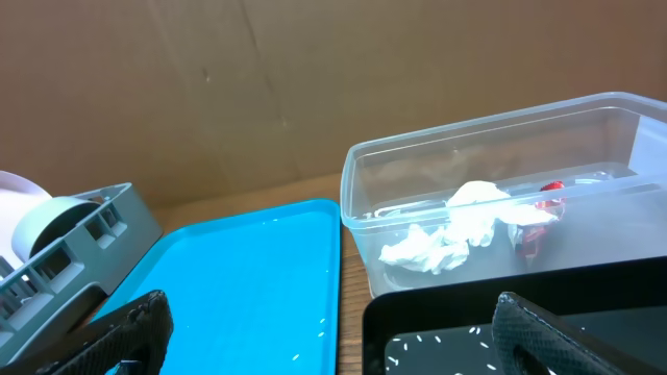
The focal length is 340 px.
Question: the depth at the surface at (46, 124)? A rough figure will do. Reply in plain English.
Answer: Close to 64 cm.

Question: Order the surface at (27, 191) and the surface at (362, 182) by distance to the camera: which is closest? Reply in plain English.
Answer: The surface at (362, 182) is nearer.

Question: Next, the distance between the surface at (362, 182) and the surface at (640, 24). A rough figure will do. Reply in plain English.
Answer: Around 48 cm, point to point.

Question: Figure out whether the surface at (564, 158) or the surface at (640, 24) is nearer the camera. Reply in plain English.
Answer: The surface at (564, 158), by the look of it.

Question: Next: the surface at (72, 248) or the surface at (155, 154), which is closer to the camera? Reply in plain English.
Answer: the surface at (72, 248)

Question: I'd like to know the distance between the surface at (72, 248) and the surface at (27, 191). A rough figure will do. Reply in plain English.
Answer: Looks like 22 cm.

Question: Estimate the true distance between the surface at (46, 124) and the surface at (155, 154). A rough figure will do. Reply in plain English.
Answer: About 21 cm apart.

